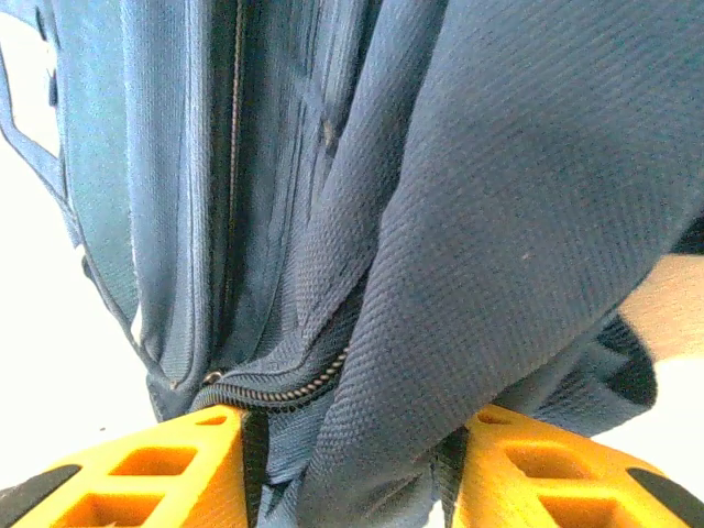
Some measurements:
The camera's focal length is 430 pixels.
What's the camera depth reading for pixel 40,398?
[a] 0.65 m
[b] 1.30 m
a

Find the distance between pixel 664,348 and pixel 40,398.
[a] 1.40 m
[b] 4.22 m
[c] 2.43 m
[d] 0.81 m
d

What distance is pixel 509,418 from the camera at?
[a] 0.08 m
[b] 0.31 m
[c] 0.16 m
[d] 0.61 m
a

am i right that pixel 78,465 is further from camera than pixel 664,348
[a] Yes
[b] No
b

Find the distance between pixel 33,326 and the camera.
[a] 0.44 m
[b] 0.98 m
[c] 0.66 m
c

